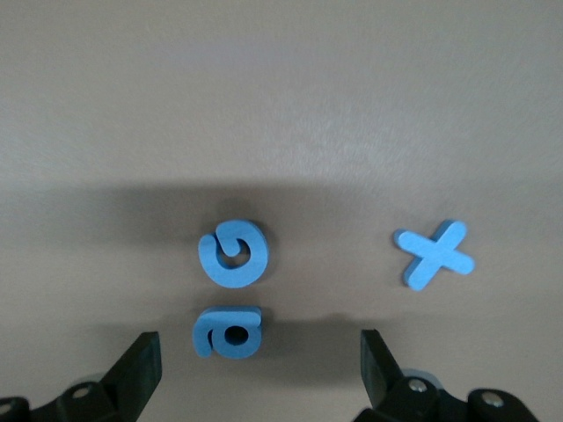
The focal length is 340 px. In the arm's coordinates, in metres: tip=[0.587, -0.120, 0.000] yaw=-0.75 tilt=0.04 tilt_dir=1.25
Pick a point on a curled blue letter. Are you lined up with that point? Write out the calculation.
Curled blue letter: at (227, 330)
Going straight down, the gripper lands at: (260, 336)
Gap right in the picture ≈ -0.016 m
Gap up in the picture ≈ 0.003 m
Picture right, in the arm's axes = (cos(yaw), sin(yaw)) = (cos(-0.75), sin(-0.75)) = (0.732, -0.682)
Picture up, in the arm's axes = (-sin(yaw), cos(yaw)) = (0.682, 0.732)
Move = gap right × picture right + gap up × picture up = -0.016 × (0.732, -0.682) + 0.003 × (0.682, 0.732) = (-0.010, 0.013) m
New position = tip + move = (0.587, -0.120) + (-0.010, 0.013) = (0.577, -0.107) m
Length of the move = √((-0.010)² + 0.013²) = 0.016 m
Lined up (within 0.02 m)? 0.016 < 0.02, so yes
